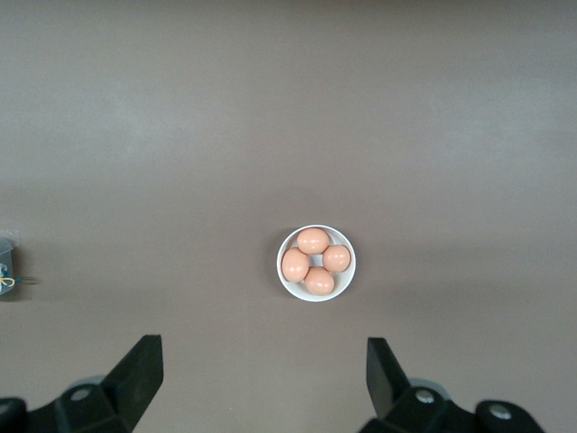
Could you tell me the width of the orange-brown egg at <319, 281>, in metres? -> My estimate is 0.044 m.
